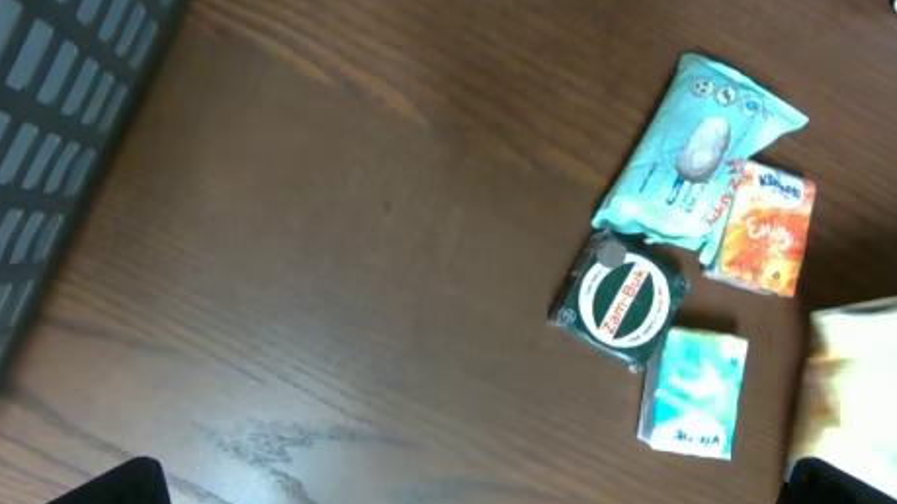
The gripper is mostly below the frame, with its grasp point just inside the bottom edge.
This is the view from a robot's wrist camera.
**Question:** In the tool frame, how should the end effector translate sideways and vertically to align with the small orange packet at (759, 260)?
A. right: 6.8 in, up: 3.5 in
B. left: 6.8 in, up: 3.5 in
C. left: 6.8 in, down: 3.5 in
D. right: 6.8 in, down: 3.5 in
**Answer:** D

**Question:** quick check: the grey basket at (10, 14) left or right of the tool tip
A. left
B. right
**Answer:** A

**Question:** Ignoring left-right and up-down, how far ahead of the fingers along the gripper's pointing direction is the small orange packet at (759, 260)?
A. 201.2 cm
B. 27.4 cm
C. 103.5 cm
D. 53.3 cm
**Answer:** B

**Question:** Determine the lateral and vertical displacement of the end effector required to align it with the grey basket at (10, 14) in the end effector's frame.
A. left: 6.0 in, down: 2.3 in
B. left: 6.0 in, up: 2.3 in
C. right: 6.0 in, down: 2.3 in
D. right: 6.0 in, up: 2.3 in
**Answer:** B

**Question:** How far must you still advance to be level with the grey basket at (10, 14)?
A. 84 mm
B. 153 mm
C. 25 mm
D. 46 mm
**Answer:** B

